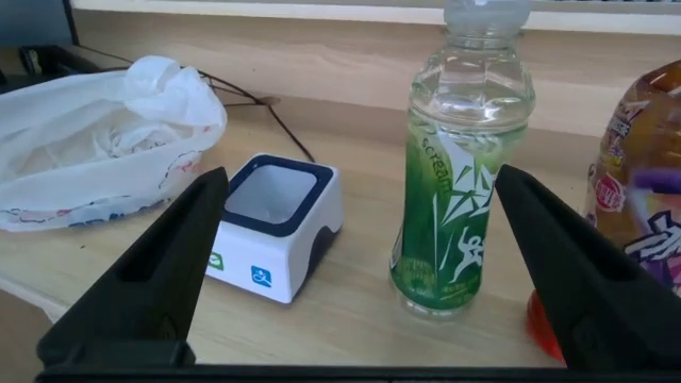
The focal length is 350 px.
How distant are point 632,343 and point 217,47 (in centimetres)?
74.2

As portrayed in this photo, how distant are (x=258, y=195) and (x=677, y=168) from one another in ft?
0.85

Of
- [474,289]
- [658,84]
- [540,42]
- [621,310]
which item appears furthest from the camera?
[540,42]

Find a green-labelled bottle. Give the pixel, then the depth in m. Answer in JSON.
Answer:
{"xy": [459, 169], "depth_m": 0.182}

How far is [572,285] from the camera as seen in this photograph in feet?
0.27

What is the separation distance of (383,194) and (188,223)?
31.4cm

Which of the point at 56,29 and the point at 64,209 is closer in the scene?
the point at 64,209

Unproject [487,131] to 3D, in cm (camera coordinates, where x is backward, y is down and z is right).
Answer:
(-17.0, -2.9, 7.2)

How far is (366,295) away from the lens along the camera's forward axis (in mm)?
278

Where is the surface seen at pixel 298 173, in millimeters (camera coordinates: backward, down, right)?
(-311, -14, -37)

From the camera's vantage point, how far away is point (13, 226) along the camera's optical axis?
1.094 ft

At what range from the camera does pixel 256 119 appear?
583mm

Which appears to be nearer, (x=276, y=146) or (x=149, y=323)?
(x=149, y=323)

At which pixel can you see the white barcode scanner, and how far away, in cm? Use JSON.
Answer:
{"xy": [275, 222], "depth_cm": 26.7}

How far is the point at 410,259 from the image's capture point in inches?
9.40

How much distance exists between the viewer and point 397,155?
18.23 inches

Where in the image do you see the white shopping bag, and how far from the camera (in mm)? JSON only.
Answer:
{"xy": [101, 138], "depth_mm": 497}

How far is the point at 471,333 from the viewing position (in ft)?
0.82

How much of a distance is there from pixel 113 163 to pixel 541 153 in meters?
0.50

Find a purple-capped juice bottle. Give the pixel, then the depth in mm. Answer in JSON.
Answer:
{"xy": [641, 202], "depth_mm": 156}

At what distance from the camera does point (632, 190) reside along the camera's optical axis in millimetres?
158
